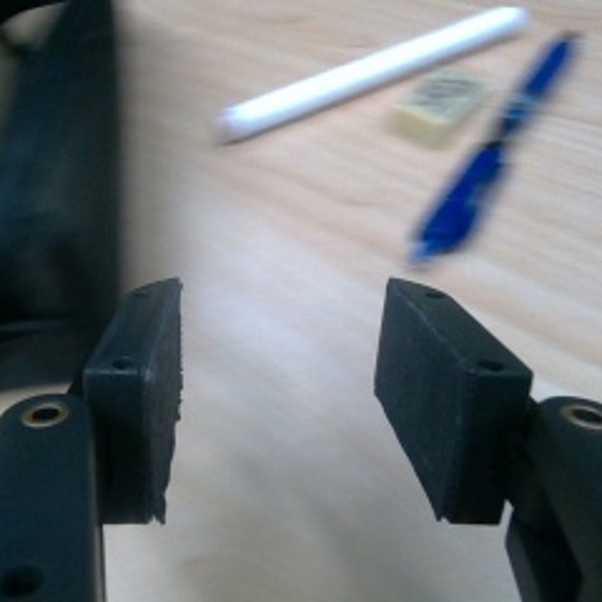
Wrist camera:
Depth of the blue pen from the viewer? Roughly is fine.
18 cm

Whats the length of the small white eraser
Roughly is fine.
4 cm

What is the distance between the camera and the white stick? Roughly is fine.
22 cm

